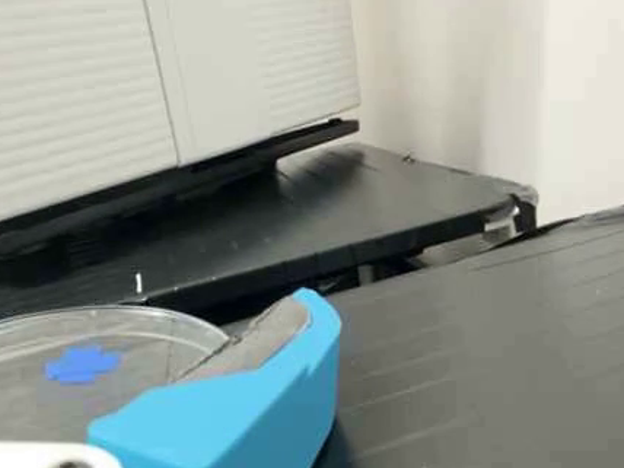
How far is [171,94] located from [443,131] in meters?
0.233

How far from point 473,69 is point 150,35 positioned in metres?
0.234

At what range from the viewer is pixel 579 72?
0.399 meters

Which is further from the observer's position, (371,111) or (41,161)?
(371,111)

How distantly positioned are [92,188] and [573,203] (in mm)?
302

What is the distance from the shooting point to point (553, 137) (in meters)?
0.426

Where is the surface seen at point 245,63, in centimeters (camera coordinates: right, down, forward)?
(-4.3, -11.1, 41.1)

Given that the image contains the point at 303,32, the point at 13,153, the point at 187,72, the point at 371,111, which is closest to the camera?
the point at 13,153

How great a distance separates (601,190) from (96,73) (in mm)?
310

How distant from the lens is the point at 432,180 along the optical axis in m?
0.422

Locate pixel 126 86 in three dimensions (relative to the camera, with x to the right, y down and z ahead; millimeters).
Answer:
(-104, -82, 350)

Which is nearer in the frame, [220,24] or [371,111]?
[220,24]

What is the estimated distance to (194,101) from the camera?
38.7 centimetres

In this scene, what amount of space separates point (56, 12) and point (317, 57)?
0.646 feet

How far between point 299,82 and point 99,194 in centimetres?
16.8

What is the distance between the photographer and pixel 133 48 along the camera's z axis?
349mm

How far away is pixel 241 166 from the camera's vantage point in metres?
0.432

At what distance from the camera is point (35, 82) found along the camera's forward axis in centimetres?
31.3

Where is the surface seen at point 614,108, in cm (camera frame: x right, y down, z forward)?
(17.7, -7.4, 38.8)

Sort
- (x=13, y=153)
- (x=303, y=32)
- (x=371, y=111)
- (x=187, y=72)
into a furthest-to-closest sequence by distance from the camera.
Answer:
(x=371, y=111)
(x=303, y=32)
(x=187, y=72)
(x=13, y=153)

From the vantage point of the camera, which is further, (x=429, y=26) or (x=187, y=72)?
(x=429, y=26)

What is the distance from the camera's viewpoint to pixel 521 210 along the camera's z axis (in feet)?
1.279

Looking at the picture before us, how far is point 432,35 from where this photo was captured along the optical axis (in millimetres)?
493
